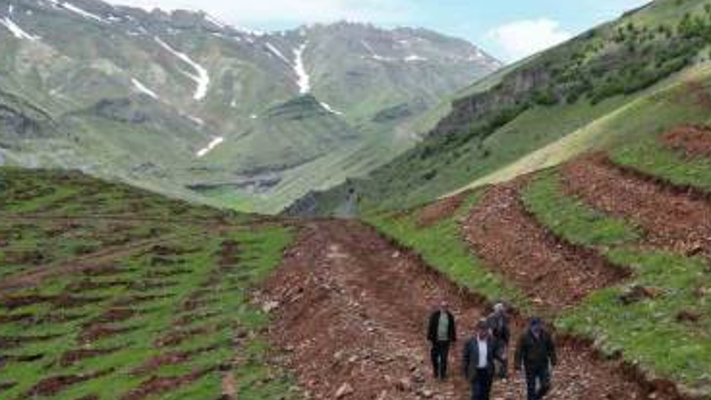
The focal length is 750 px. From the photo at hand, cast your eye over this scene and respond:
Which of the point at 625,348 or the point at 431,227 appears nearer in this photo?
the point at 625,348

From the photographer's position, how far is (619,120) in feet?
236

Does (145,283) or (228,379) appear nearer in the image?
(228,379)

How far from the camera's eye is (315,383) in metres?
31.3

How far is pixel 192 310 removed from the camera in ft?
185

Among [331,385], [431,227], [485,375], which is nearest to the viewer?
[485,375]

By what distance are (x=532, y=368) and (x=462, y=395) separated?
4020 mm

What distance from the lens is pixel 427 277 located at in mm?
47545

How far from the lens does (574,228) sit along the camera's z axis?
41347 millimetres

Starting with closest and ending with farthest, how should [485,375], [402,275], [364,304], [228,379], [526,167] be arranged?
[485,375], [228,379], [364,304], [402,275], [526,167]

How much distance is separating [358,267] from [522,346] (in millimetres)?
34003

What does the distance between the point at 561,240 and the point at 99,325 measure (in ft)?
115

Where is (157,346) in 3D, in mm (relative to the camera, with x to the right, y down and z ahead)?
(-11837, 9020, 46993)

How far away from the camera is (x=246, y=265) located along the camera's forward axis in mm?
71930

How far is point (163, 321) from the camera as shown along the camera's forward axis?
179ft

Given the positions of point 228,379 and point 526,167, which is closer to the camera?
point 228,379

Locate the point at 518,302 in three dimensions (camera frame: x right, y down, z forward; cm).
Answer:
(781, 489, 3478)

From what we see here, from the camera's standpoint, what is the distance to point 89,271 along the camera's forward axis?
78.7m

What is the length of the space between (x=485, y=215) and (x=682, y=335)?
31.2 metres

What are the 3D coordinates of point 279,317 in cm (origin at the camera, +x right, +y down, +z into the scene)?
(-459, 734, 4685)

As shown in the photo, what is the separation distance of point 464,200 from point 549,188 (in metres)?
12.0

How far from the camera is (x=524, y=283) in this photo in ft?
122

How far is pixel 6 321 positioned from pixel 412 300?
120ft
